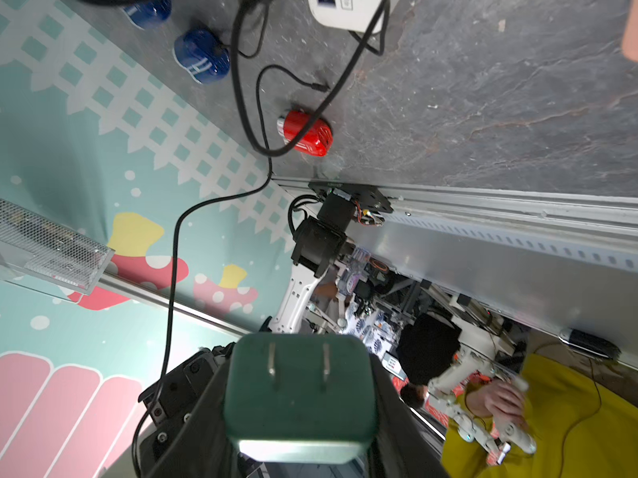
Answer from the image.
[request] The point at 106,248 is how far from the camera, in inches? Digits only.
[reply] 18.3
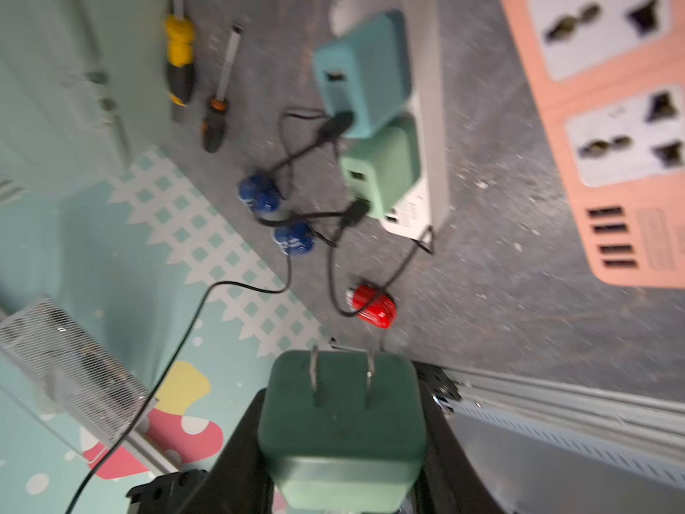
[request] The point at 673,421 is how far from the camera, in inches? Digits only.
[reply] 9.3
